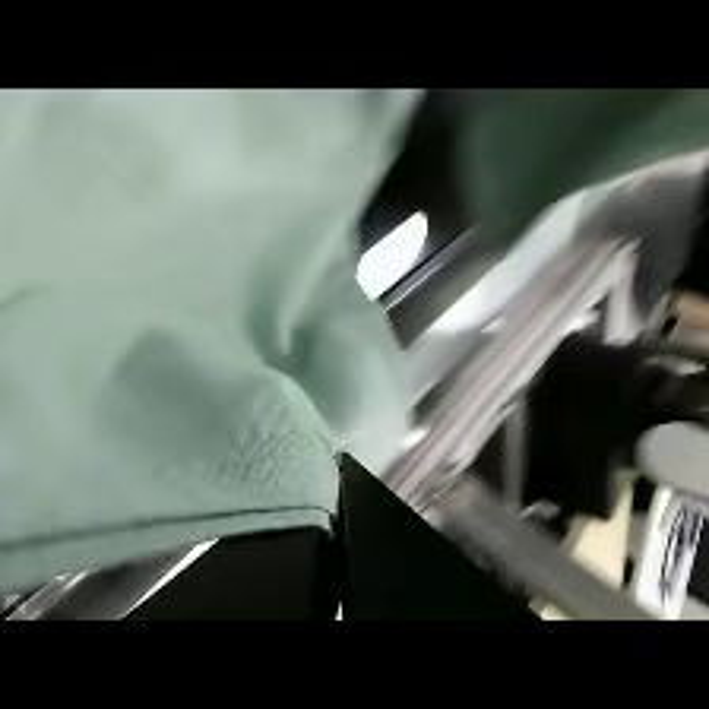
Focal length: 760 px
I'm wondering how far pixel [628, 314] is from pixel [517, 302]. Measure in cm. Format: JSON
Answer: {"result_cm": 32.6}
Which would the camera see as farther away: pixel [672, 514] or pixel [422, 181]? Format: JSON
Answer: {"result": "pixel [672, 514]"}
Please tell me the depth of pixel [571, 295] as seen from the camera. Measure in cm. Format: JSON
Answer: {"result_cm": 62.3}
Estimate the distance that separates pixel [580, 378] and pixel [672, 514]. Measure in cm. Format: JSON
Answer: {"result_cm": 110.3}
